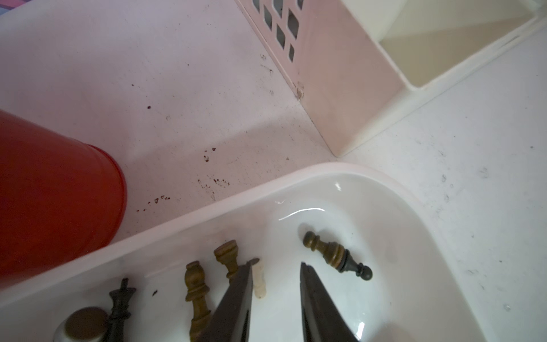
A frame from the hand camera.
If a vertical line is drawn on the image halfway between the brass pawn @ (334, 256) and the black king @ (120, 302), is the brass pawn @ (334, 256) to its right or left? right
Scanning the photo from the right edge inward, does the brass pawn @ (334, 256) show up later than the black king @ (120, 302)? no
